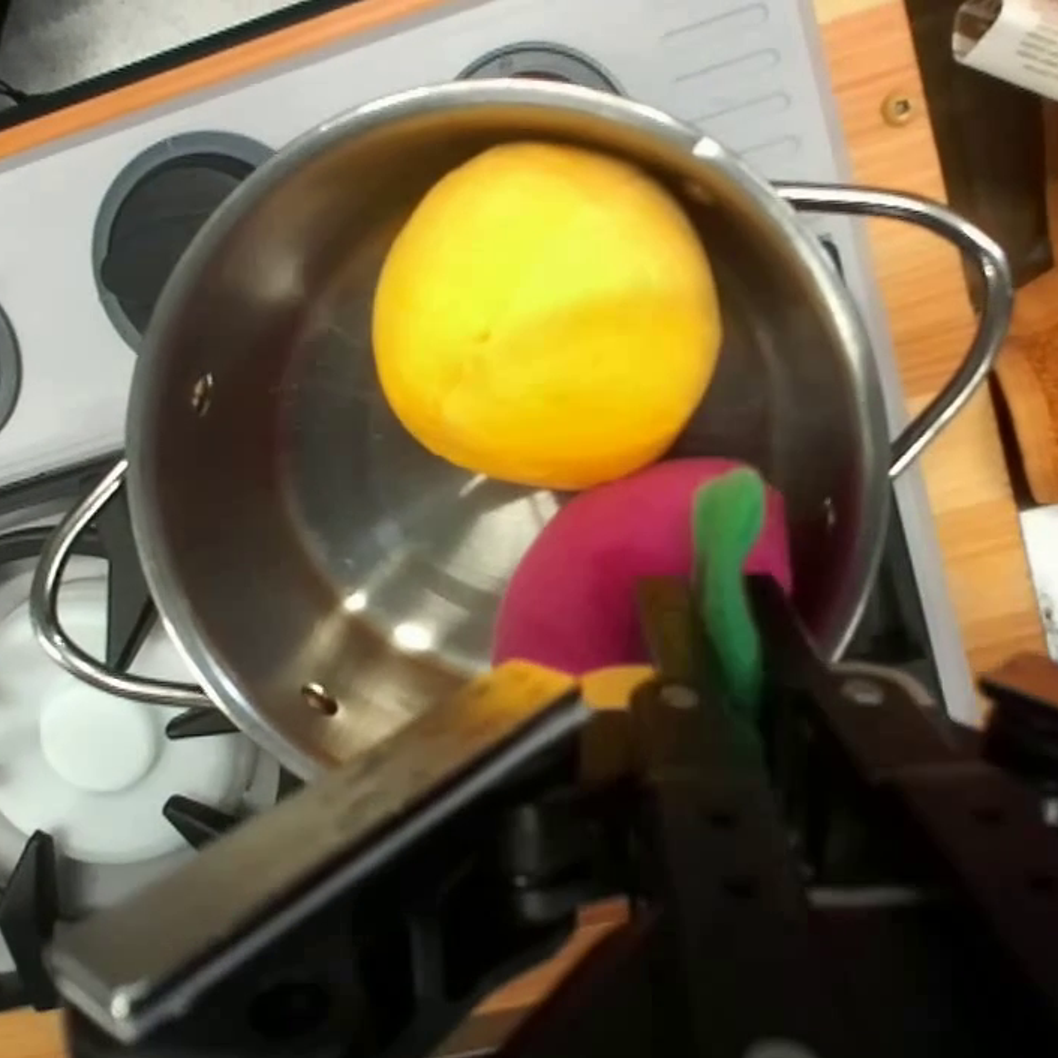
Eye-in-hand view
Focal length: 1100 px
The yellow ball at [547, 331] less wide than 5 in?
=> yes
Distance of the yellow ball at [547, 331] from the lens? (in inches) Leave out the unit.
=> 6.8
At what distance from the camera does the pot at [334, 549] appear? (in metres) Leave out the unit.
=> 0.234
